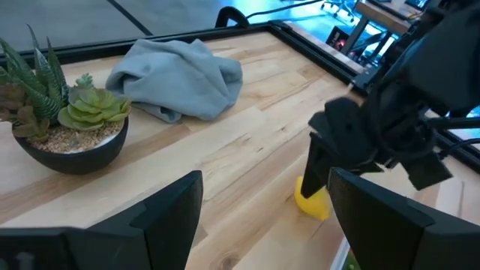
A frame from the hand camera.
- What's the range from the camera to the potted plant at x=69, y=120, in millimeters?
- roughly 239 millimeters
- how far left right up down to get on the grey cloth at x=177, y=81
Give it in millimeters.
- left: 110 millimeters; up: 10 millimeters
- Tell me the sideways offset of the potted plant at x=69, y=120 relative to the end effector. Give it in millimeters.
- left: 183 millimeters
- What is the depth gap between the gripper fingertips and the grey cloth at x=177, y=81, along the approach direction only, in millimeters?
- roughly 278 millimeters
